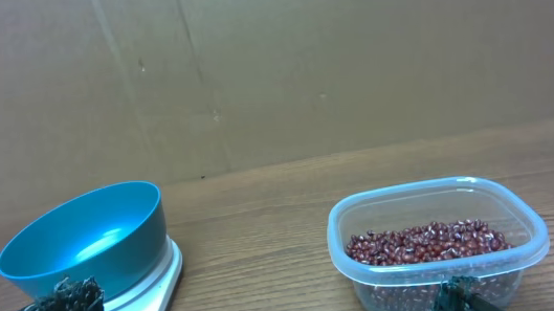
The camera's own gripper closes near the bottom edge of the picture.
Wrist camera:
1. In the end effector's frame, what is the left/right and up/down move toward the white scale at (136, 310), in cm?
Go 13.4 cm to the left and 19.3 cm down.
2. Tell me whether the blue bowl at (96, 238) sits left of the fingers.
yes
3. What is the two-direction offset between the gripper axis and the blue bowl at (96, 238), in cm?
The in-plane displacement from the gripper axis to the blue bowl at (96, 238) amounts to 22.2 cm to the left and 18.2 cm down.
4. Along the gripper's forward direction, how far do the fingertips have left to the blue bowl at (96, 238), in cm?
The blue bowl at (96, 238): 28.6 cm.
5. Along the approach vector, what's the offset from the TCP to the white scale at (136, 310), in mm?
That'd be 179 mm.
